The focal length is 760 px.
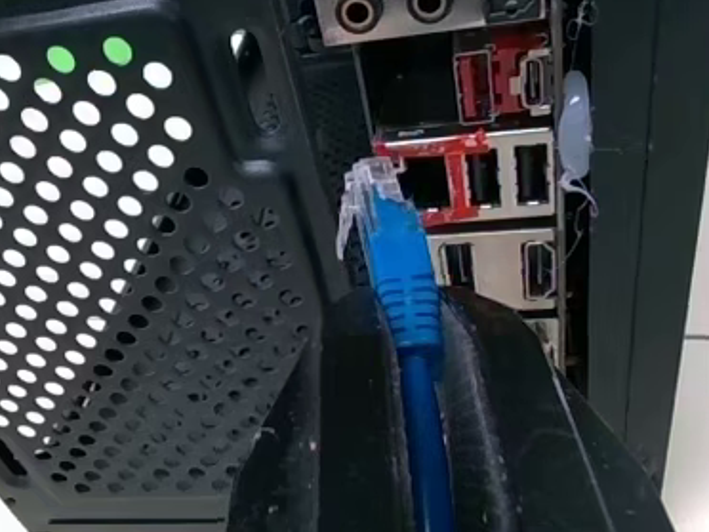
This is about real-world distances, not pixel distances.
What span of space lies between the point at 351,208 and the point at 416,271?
0.036 m

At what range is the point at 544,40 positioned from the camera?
125 mm

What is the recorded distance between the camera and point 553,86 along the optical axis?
0.129 metres

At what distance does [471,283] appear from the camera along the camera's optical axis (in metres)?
0.160

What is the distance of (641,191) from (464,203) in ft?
0.106

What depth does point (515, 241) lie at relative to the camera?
0.500 ft

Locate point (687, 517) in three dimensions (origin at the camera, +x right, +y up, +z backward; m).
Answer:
(0.087, -0.066, -0.200)

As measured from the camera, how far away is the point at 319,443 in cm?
6.5

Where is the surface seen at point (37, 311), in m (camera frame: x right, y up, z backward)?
(-0.072, -0.010, -0.169)

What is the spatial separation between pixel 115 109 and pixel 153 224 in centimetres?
2.6

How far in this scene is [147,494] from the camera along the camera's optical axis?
0.707ft

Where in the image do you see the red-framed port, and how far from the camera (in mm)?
(429, 182), 145 mm

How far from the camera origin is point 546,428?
6.7 cm

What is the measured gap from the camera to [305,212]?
0.479 feet

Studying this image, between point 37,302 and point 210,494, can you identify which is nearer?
point 37,302

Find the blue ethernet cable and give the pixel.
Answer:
[410,361]

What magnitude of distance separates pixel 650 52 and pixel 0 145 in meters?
0.116

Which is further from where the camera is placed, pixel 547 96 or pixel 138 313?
pixel 138 313

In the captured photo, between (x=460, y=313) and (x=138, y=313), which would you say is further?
(x=138, y=313)
